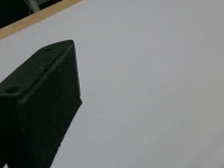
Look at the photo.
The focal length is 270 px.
> camera to the spot at pixel (117, 150) distance pls
Answer in mm.
240 mm
> how far away is the spot at pixel (208, 34) from the spot at pixel (80, 11)
Answer in mm.
253 mm
> What is the depth separation between the spot at pixel (19, 98) and the spot at pixel (80, 11), the farther of the two? Answer in mm.
420 mm
> Depth of the spot at pixel (208, 34) from the viewer? Answer in mm.
329 mm
> The spot at pixel (208, 156) is how far from the camera? Answer in mm.
205 mm
